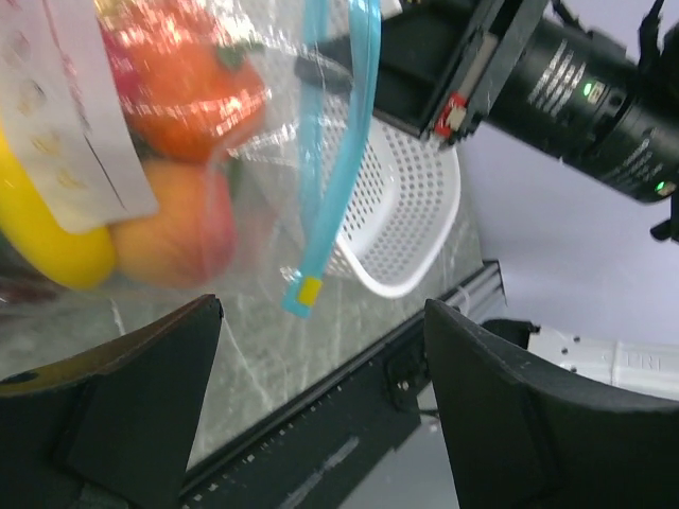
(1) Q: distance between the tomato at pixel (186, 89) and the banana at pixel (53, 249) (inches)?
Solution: about 3.3 inches
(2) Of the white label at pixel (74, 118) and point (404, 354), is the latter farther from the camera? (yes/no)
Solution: yes
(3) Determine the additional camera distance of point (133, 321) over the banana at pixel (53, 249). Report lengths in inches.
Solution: about 5.3 inches
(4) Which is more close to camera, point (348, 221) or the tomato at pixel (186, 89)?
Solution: the tomato at pixel (186, 89)
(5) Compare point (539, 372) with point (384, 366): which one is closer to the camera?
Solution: point (539, 372)
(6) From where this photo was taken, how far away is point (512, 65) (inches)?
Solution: about 7.2 inches
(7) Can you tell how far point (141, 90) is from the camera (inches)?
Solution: about 6.5 inches
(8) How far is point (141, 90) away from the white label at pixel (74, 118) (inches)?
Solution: about 1.1 inches
